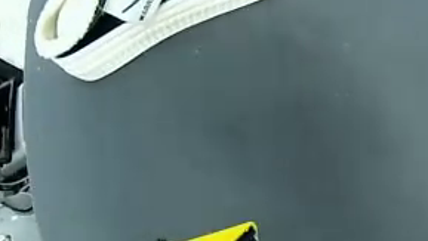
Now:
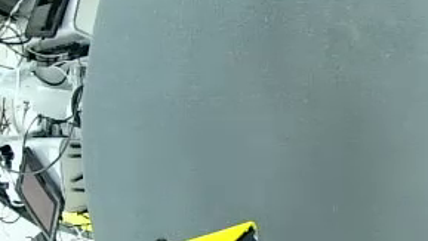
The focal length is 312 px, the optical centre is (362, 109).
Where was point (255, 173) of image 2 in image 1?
hidden
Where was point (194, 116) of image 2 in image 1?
[152, 197]
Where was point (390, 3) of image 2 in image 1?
out of view
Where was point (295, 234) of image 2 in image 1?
out of view
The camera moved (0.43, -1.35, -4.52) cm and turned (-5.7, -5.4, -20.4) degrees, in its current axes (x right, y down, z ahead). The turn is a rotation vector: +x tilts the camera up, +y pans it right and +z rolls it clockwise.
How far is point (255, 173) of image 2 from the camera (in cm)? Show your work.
Match in image 1: hidden, so can't triangulate
Depth ≈ 22.8 cm
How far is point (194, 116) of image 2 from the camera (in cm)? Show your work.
Match in image 1: (152, 197)
Lens distortion: too large to triangulate
Depth ≈ 22.6 cm
